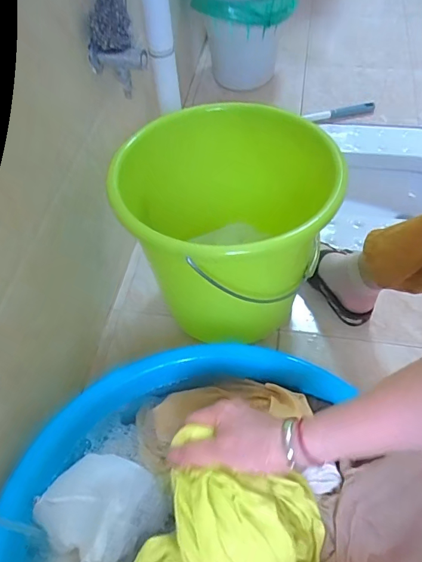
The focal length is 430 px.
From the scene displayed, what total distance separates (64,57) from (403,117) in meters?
0.90

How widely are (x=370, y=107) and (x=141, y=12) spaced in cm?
64.0

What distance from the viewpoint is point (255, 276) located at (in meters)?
0.56

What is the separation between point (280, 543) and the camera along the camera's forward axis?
0.34 metres

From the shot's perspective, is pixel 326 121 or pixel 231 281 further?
pixel 326 121

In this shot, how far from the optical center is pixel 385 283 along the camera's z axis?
0.61m

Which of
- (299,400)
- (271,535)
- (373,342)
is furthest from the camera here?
(373,342)

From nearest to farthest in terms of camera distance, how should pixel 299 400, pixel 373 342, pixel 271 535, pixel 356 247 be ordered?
pixel 271 535, pixel 299 400, pixel 373 342, pixel 356 247

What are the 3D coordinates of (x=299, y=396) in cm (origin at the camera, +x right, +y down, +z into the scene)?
(11.1, 14.5, 53.5)

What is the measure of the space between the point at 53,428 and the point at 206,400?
20.0 cm

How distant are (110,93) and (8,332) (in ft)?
1.43

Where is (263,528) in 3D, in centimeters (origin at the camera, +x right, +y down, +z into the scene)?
(4.3, 20.6, 35.0)

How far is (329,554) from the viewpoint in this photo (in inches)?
16.27

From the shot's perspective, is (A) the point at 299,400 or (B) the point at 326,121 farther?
(B) the point at 326,121

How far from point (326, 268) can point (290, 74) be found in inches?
29.63

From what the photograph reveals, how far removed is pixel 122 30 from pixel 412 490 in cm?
68.9

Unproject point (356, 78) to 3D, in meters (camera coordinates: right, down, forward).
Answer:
(0.395, -0.551, 1.185)

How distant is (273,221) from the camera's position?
0.83 meters

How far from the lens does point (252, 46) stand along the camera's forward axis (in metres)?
1.12

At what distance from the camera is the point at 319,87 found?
122.5cm

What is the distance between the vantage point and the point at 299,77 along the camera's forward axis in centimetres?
125.3

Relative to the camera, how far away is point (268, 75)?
126.1 centimetres

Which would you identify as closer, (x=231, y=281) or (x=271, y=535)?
(x=271, y=535)
